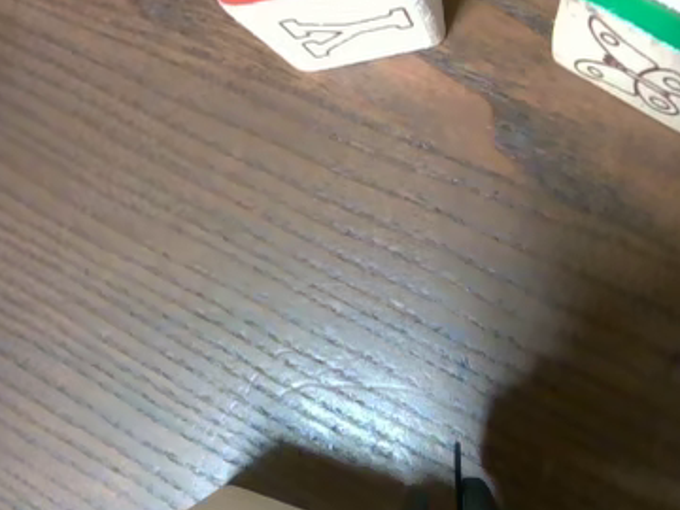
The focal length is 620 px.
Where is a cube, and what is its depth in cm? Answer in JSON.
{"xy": [335, 21], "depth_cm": 9.7}
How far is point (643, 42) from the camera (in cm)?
8.1
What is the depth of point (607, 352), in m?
0.111
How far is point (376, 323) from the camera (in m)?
0.119
